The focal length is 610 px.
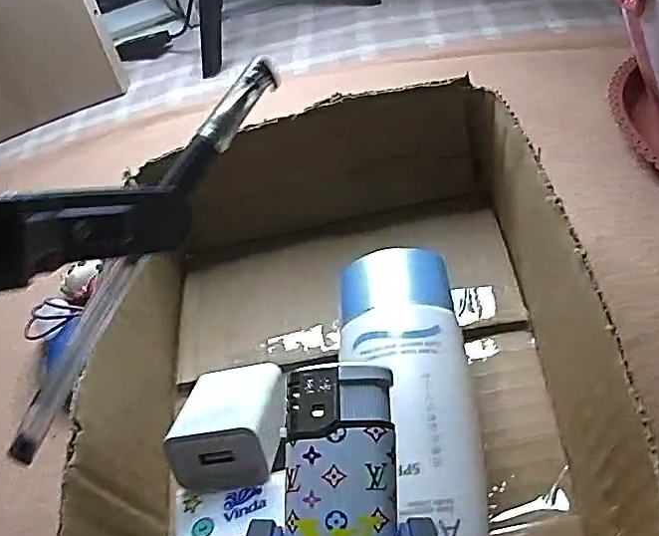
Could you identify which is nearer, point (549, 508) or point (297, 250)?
point (549, 508)

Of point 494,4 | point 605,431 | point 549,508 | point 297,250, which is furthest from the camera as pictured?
point 494,4

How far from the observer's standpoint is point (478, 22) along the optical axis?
419 mm

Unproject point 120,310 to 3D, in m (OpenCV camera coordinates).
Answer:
(-0.084, 0.015, 0.238)

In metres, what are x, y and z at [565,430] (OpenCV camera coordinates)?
(0.083, 0.055, 0.199)

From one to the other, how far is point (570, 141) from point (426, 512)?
8.71 inches

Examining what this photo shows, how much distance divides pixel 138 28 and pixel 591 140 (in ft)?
1.457

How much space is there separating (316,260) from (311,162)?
0.150 feet

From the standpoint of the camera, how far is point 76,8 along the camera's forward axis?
1.417 feet

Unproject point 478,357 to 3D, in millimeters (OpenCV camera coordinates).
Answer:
(59, 34, 235)

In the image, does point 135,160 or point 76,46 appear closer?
point 135,160

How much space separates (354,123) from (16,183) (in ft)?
0.987

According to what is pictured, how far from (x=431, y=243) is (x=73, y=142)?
308 millimetres

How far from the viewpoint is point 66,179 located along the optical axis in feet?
1.351

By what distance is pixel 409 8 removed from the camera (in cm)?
45.4

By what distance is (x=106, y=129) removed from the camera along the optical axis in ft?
1.449

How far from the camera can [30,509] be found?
0.811 feet

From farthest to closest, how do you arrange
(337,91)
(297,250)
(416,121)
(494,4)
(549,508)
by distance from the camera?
1. (494,4)
2. (337,91)
3. (297,250)
4. (416,121)
5. (549,508)

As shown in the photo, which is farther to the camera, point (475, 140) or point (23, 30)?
point (23, 30)

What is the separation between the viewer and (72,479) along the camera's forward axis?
0.584 ft

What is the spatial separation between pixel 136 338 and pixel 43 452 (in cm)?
8.6

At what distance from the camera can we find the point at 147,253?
17.5 centimetres

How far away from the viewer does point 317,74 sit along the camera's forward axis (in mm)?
409
